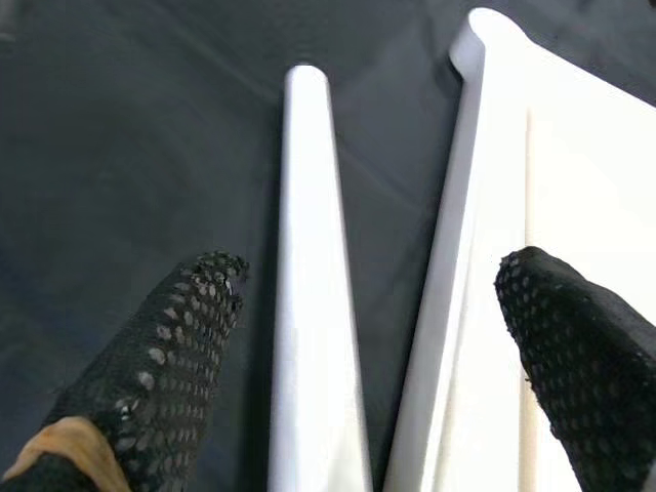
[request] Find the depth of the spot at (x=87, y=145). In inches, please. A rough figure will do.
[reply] It's 8in away.
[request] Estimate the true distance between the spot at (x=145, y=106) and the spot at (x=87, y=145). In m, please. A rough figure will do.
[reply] approx 0.04m
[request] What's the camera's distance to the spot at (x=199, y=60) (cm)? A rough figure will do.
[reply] Its depth is about 26cm.
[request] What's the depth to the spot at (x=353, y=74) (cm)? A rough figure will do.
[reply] Maybe 29cm.
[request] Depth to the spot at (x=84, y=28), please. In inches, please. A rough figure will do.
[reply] That's 10in.
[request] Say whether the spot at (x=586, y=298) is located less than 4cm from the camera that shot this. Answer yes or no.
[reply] No.
